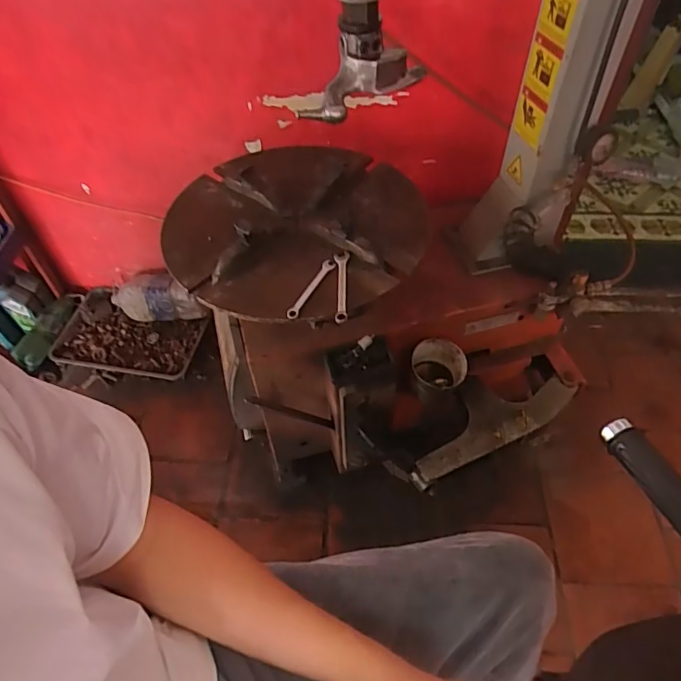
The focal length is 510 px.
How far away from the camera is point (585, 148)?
1.011 m

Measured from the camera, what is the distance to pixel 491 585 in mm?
535

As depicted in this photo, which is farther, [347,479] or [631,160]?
[631,160]

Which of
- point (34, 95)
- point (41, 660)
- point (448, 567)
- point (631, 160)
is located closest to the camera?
point (41, 660)

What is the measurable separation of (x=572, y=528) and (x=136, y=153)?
1.569 m

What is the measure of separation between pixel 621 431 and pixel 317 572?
325mm

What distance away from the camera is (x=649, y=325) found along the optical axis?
1.767m

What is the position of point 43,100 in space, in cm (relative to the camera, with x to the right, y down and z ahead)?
(-78.1, -63.2, 134.3)

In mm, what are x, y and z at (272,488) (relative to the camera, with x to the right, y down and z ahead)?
(-199, 436, 1502)

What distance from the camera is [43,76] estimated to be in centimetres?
130.7

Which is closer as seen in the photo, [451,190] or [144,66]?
[144,66]

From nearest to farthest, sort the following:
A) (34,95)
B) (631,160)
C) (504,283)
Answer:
1. (504,283)
2. (34,95)
3. (631,160)

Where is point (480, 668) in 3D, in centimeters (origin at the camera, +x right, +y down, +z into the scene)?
(14.2, 33.1, 51.5)

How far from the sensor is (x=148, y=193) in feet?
4.961

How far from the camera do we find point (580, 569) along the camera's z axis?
1.295 meters

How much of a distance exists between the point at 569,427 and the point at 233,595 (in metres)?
1.298

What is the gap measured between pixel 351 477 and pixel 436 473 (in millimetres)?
387

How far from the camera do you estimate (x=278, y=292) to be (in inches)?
35.73

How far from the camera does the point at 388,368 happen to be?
3.626 feet

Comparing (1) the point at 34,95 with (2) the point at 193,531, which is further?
(1) the point at 34,95

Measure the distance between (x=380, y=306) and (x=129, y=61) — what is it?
2.877ft

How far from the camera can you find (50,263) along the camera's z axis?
1713 millimetres

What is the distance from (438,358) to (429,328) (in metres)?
0.112
